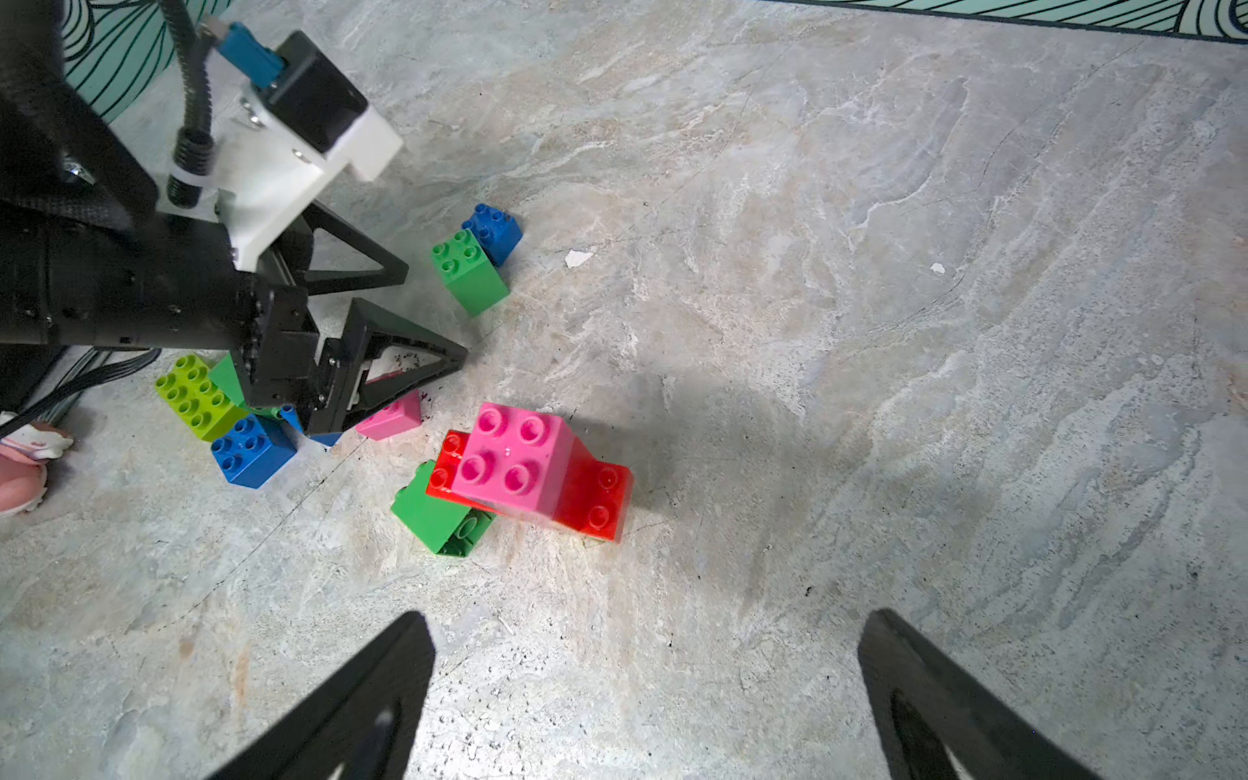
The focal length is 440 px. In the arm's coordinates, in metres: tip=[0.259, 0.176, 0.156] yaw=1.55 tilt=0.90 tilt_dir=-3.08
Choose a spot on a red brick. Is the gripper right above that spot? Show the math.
Red brick: at (602, 498)
Spot straight below the gripper: (665, 616)
Offset right in the picture ≈ -0.026 m
Offset up in the picture ≈ 0.046 m
Picture right, in the arm's axes = (cos(yaw), sin(yaw)) = (cos(1.55), sin(1.55)) = (0.021, 1.000)
Picture up, in the arm's axes = (-sin(yaw), cos(yaw)) = (-1.000, 0.021)
Move = offset right × picture right + offset up × picture up = -0.026 × (0.021, 1.000) + 0.046 × (-1.000, 0.021) = (-0.047, -0.025) m
New position = tip + move = (0.259, 0.176) + (-0.047, -0.025) = (0.212, 0.151) m
Distance to move = √((-0.047)² + (-0.025)²) = 0.053 m
Lined up (within 0.02 m)? 0.053 ≥ 0.02, so no
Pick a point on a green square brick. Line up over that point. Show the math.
Green square brick: at (468, 271)
Spot straight below the gripper: (665, 616)
Offset right in the picture ≈ -0.127 m
Offset up in the picture ≈ 0.191 m
Picture right, in the arm's axes = (cos(yaw), sin(yaw)) = (cos(1.55), sin(1.55)) = (0.021, 1.000)
Picture up, in the arm's axes = (-sin(yaw), cos(yaw)) = (-1.000, 0.021)
Move = offset right × picture right + offset up × picture up = -0.127 × (0.021, 1.000) + 0.191 × (-1.000, 0.021) = (-0.194, -0.123) m
New position = tip + move = (0.259, 0.176) + (-0.194, -0.123) = (0.065, 0.053) m
Distance to move = √((-0.194)² + (-0.123)²) = 0.230 m
Lined up before moving (within 0.02 m)? 0.230 ≥ 0.02, so no
